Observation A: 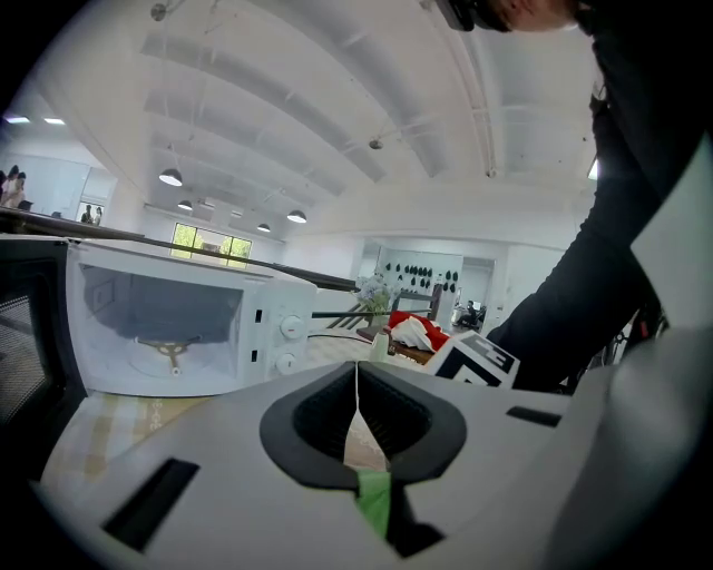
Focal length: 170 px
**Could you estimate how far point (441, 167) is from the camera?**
281 centimeters

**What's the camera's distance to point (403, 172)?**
327 centimeters

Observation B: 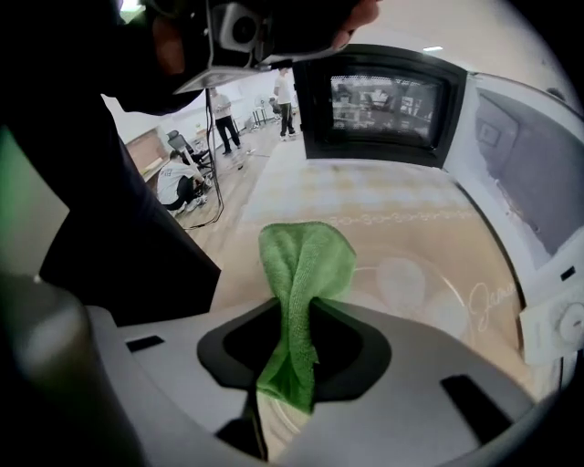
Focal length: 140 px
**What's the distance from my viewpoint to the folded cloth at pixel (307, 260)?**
11 centimeters

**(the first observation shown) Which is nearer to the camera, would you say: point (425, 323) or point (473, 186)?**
point (425, 323)

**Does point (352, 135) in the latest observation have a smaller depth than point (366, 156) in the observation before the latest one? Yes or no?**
yes

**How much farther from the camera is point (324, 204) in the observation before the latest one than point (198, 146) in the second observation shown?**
260 centimeters

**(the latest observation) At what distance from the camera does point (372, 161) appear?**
29 centimeters

